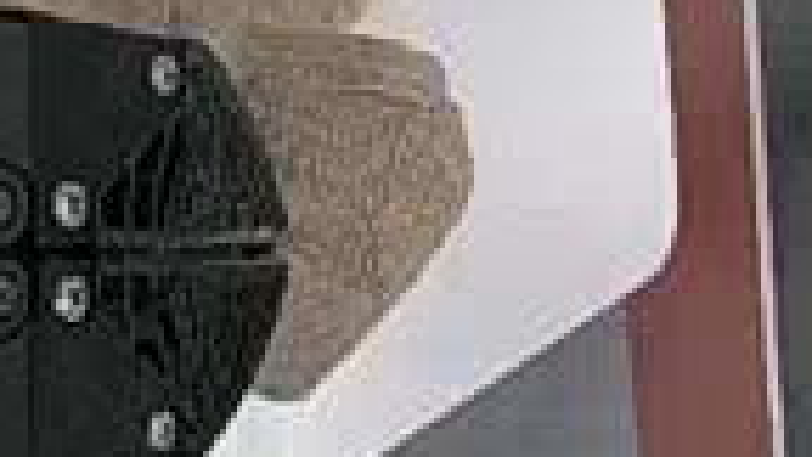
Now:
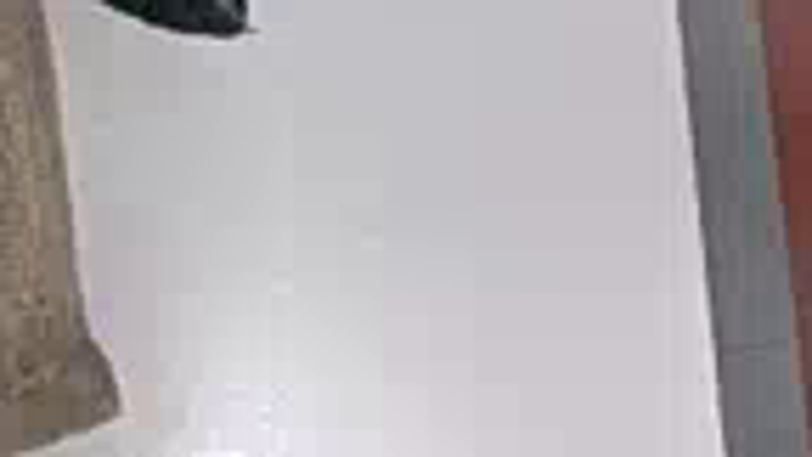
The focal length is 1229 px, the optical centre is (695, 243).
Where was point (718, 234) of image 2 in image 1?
out of view
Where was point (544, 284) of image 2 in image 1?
[576, 1]
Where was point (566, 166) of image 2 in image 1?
out of view
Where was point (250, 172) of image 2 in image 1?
out of view
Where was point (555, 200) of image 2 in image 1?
out of view
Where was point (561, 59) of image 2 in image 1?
out of view
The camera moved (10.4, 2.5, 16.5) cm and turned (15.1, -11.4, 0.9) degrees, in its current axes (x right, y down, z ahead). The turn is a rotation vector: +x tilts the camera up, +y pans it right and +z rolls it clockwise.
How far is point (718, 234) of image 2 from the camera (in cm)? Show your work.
Match in image 1: out of view, so can't triangulate
Estimated depth: about 203.7 cm
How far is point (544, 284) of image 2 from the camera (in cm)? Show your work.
Match in image 1: (576, 1)
Lens distortion: small
Without the rotation = (576, 1) rotated by (-15.1, 11.4, -0.9) degrees = (822, 329)
Shift in x = 822 - 544 = 278 px
Pixels from centre = 822 - 695 = 127 px
Depth = (focal length * move right - pixels from centre * move ahead) / shift = (1229 * 10.4 - 127 * 16.5) / 278 = (12781.6 - 2095.5) / 278 = 10686.1 / 278 = 38.4 cm
